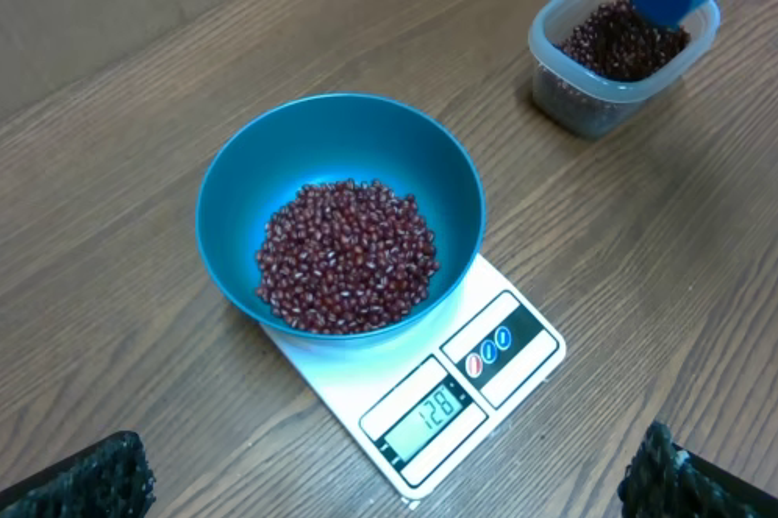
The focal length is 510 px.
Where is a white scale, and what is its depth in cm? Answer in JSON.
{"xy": [421, 387], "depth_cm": 33.3}
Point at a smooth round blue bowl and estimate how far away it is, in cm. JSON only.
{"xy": [330, 138], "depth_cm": 35.5}
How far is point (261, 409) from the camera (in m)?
0.343
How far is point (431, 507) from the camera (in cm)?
32.0
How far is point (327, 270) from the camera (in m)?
0.328
